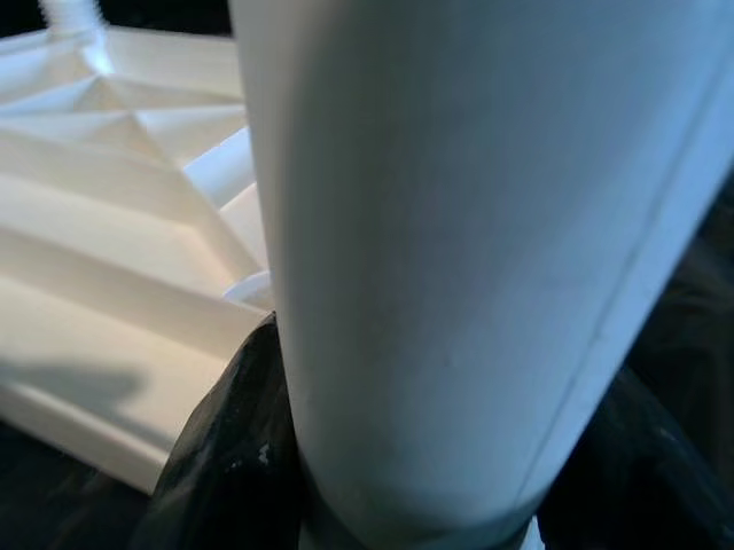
Quick one: depth of the point at (155, 376)? In inches, please.
I'd say 5.2 inches.

Estimate the camera's range to the point at (110, 198). In inches, please.
8.5 inches, roughly.

How far apart are the point at (155, 376) and the point at (110, 198) in real space, point to point? In inches, please.
4.8 inches or so.

Next: the point at (237, 386) or the point at (188, 238), which is closer to the camera?
Should be the point at (237, 386).

Tell me the distance between the camera and the point at (108, 204). In inches, please.
8.4 inches.

What's the camera depth reading for the point at (138, 311)? In inches, please.
I'd estimate 6.2 inches.

From this vantage point, how far off is the point at (341, 533)? In inches, please.
Roughly 2.4 inches from the viewpoint.

